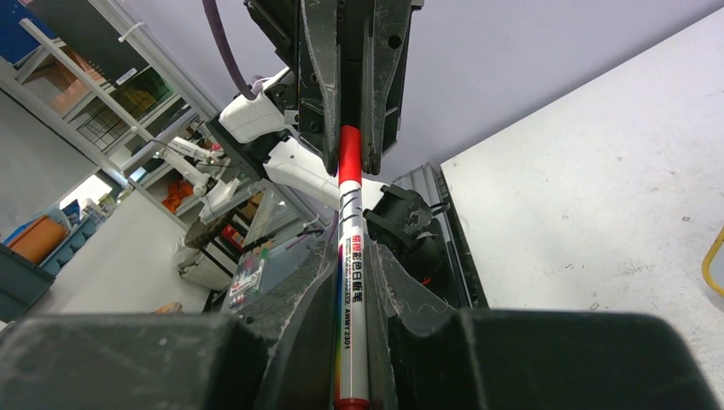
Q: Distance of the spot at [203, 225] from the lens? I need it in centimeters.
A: I'd estimate 193.0 centimeters.
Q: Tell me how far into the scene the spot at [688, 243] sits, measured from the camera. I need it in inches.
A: It's about 15.2 inches away.
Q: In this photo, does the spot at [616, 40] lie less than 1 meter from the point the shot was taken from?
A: yes
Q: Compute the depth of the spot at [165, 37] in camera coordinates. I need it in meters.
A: I'd say 0.630 meters.
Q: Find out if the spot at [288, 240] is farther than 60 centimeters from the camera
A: yes
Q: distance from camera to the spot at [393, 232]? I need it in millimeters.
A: I'd say 485 millimeters.
